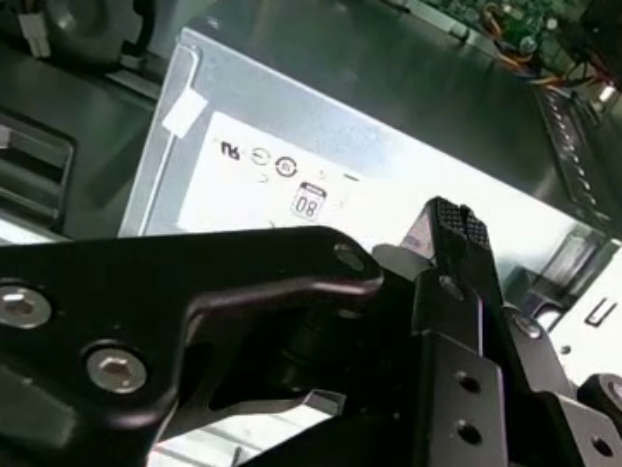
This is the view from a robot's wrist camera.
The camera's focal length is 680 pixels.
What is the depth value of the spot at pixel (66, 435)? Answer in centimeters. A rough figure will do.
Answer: ~7 centimeters
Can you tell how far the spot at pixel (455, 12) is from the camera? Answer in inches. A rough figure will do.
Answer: ~12 inches
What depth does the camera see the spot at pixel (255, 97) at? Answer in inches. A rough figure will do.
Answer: ~8 inches
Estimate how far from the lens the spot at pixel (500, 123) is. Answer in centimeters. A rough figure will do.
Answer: ~25 centimeters
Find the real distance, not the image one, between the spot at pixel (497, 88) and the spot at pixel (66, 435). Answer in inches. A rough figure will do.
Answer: ~10 inches
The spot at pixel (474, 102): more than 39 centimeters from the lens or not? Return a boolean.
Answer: false
